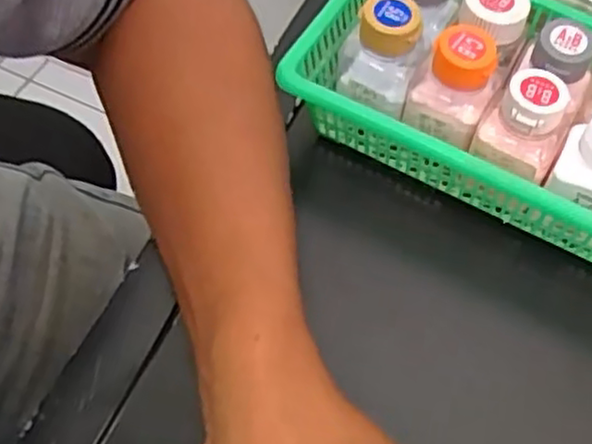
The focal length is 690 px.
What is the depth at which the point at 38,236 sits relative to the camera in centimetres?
49.9

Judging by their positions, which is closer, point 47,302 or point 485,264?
point 485,264

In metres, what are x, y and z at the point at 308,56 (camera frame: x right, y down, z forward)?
(0.008, -0.086, 0.364)

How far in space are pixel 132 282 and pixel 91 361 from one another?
0.139 feet

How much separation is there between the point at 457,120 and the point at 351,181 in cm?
8.0

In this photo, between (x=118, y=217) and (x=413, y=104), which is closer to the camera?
(x=413, y=104)

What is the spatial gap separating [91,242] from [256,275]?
277 mm

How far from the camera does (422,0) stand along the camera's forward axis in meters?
0.36

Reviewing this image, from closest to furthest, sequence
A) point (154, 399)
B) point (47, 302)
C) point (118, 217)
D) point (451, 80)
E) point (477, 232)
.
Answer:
point (451, 80) → point (477, 232) → point (47, 302) → point (118, 217) → point (154, 399)

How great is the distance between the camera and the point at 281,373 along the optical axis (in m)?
0.24

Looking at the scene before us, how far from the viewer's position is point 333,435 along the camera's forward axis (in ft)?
0.74

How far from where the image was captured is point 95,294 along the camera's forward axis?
1.626 ft

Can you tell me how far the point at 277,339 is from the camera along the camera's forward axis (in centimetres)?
24.9

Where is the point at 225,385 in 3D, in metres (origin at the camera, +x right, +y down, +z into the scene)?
(-0.023, 0.056, 0.241)

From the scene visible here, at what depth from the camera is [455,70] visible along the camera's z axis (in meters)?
0.33

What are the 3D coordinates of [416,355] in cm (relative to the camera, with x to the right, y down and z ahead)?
(8.8, 9.7, 49.1)

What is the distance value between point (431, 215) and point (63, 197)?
0.29 metres

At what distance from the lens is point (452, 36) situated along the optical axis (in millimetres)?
335

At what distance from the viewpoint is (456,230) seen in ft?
1.28

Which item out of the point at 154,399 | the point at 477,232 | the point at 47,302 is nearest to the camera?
the point at 477,232

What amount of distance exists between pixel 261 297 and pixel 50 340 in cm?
27.2

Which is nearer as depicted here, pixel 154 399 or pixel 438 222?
pixel 438 222

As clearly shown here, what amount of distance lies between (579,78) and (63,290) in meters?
0.36
